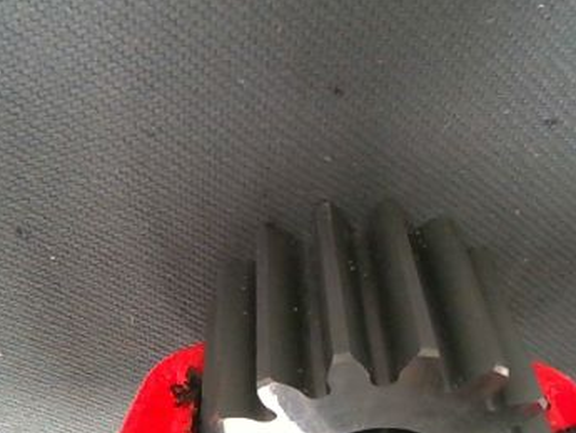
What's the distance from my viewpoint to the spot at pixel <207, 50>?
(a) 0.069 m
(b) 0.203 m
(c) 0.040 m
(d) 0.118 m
(a) 0.069 m
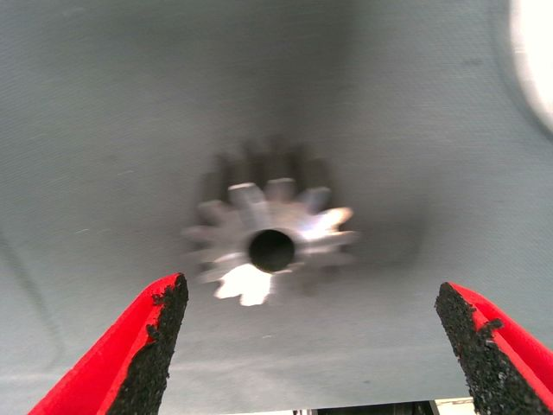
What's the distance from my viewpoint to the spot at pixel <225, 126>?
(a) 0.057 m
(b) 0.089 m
(b) 0.089 m
